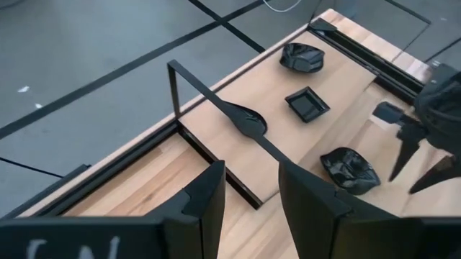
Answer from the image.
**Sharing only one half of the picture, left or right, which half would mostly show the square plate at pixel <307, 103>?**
Right.

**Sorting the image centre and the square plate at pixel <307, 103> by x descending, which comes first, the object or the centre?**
The object.

